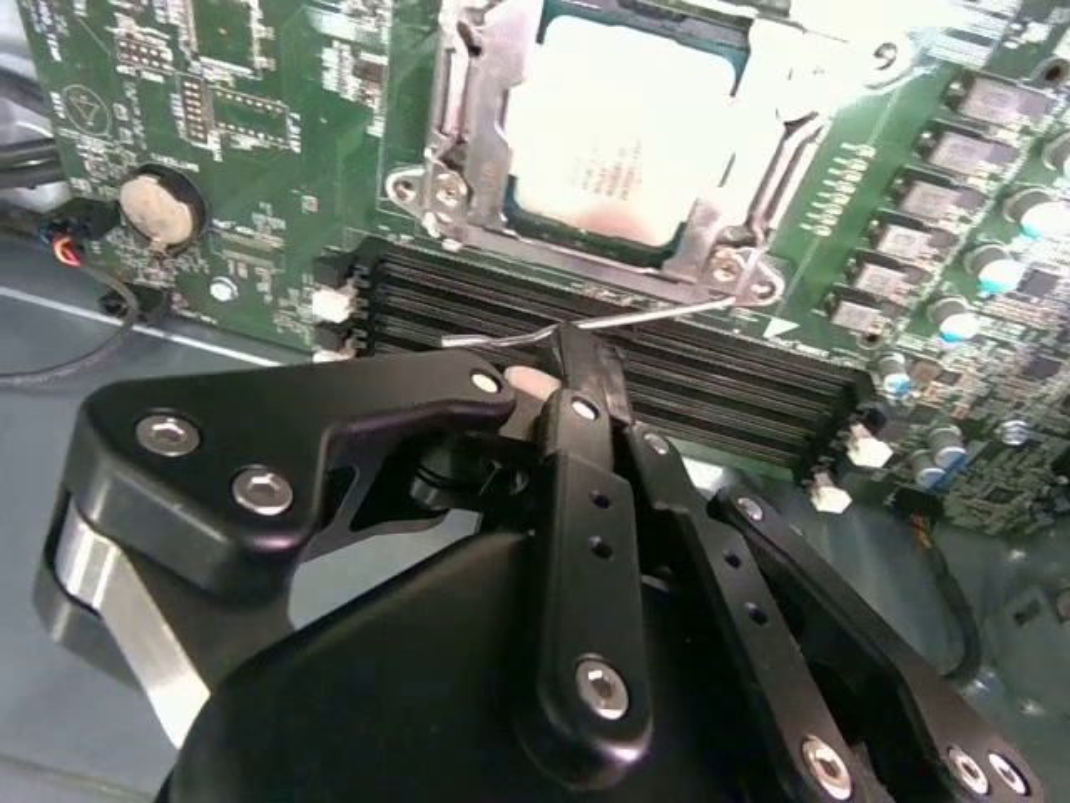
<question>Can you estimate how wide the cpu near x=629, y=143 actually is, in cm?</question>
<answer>4.8</answer>
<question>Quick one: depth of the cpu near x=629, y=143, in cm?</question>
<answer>14.4</answer>
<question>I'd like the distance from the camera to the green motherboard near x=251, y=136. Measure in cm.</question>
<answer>16.7</answer>
